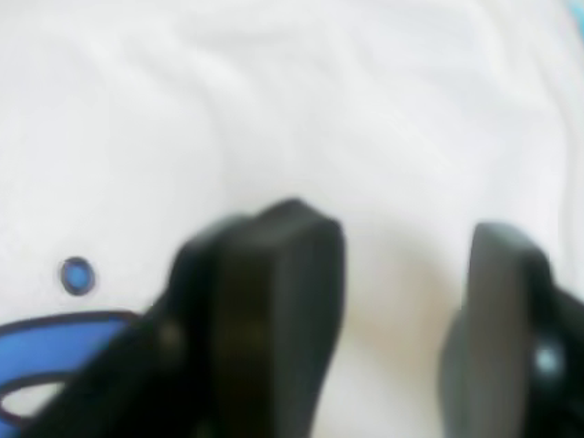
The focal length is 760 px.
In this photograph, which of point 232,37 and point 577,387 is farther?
point 232,37

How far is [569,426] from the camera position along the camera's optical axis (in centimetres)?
7.9

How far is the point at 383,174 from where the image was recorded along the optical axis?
0.670ft

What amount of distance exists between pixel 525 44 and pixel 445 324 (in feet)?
0.251

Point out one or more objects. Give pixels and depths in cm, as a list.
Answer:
- T-shirt [112, 69]: 23.2 cm

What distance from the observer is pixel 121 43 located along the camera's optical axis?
0.233 m

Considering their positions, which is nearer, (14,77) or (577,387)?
(577,387)

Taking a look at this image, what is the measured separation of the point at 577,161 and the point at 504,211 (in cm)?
2.2

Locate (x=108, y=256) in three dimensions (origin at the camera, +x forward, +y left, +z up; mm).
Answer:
(222, 52, -12)

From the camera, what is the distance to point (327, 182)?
208 mm

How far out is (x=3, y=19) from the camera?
24.4 cm

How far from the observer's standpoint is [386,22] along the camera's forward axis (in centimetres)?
21.2

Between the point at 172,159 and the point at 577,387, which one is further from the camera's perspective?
the point at 172,159

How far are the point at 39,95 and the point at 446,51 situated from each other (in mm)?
119

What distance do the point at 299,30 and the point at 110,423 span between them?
161 mm

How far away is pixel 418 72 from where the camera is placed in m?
0.207

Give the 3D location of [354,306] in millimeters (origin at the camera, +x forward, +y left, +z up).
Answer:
(199, -17, -23)

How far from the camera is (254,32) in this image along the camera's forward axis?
22.3 centimetres
